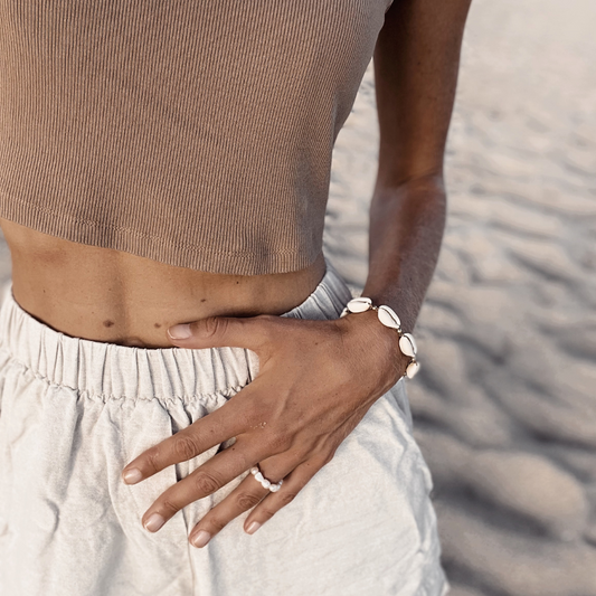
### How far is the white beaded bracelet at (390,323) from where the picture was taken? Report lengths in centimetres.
50.6

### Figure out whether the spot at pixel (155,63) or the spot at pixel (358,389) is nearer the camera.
spot at pixel (155,63)

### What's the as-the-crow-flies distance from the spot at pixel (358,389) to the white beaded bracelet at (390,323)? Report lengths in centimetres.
4.5

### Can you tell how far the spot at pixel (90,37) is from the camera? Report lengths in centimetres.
40.3

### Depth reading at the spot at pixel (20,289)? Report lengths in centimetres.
49.8

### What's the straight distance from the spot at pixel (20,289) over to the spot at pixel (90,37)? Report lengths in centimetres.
15.8

